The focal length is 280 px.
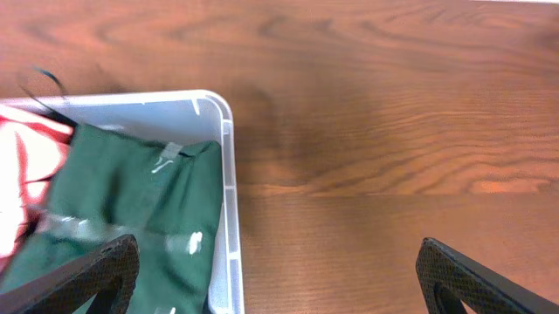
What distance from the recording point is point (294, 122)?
0.396 metres

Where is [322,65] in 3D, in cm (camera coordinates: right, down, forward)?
(7.0, -13.7, 43.1)

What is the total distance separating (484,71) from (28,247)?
60.2 centimetres

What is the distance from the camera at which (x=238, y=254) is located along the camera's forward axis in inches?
8.10

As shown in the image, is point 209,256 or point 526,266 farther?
point 526,266

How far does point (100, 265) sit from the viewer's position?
0.075 metres

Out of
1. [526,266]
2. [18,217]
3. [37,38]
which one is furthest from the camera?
[37,38]

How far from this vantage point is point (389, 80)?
0.432 m

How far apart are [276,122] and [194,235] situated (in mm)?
215

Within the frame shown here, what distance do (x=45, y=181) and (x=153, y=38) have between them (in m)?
0.290

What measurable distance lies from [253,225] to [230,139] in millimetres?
146

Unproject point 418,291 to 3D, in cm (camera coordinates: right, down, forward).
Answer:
(17.0, 16.3, 33.6)

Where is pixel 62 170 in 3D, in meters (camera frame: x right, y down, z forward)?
(-0.155, 0.011, 0.202)

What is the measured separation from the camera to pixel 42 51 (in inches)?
15.66

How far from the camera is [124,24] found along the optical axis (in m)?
0.424

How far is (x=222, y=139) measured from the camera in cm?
23.9

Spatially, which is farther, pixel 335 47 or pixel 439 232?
pixel 335 47

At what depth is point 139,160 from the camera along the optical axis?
0.228m

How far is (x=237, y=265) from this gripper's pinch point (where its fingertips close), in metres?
0.122

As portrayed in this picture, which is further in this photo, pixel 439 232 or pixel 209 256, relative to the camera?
pixel 439 232

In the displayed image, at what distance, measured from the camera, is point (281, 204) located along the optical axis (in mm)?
357

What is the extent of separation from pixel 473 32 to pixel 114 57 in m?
0.579

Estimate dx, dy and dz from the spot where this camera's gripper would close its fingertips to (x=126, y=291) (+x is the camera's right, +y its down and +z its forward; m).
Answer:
(-0.047, 0.008, -0.007)

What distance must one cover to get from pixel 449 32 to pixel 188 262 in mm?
529

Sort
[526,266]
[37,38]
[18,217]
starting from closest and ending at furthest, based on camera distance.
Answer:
[18,217], [526,266], [37,38]

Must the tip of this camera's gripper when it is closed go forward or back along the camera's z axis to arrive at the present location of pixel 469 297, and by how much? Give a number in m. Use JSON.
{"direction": "back", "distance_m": 0.024}

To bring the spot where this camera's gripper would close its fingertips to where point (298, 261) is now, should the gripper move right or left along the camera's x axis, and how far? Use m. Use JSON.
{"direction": "right", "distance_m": 0.026}
